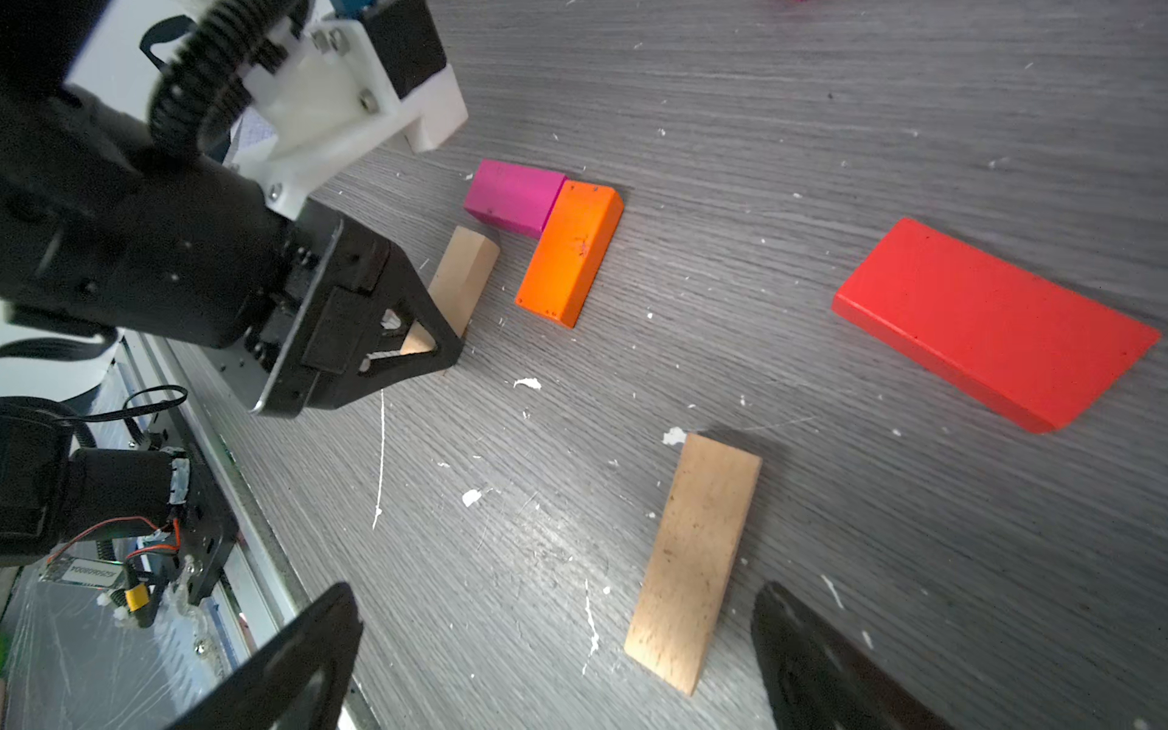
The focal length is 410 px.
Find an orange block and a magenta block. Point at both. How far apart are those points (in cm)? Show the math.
Orange block: pixel (586, 214), depth ≈ 18.4 cm
Magenta block: pixel (513, 193), depth ≈ 20.9 cm
Offset across the image ≈ 4.1 cm
Depth offset = 20.9 - 18.4 = 2.5 cm
Straight-line distance = sqrt(offset across the image^2 + depth offset^2) = sqrt(4.1^2 + 2.5^2) = 4.8 cm
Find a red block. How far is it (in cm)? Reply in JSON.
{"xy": [1019, 340], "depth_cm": 10.8}
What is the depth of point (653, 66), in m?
0.200
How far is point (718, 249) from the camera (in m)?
0.166
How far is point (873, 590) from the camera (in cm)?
12.2
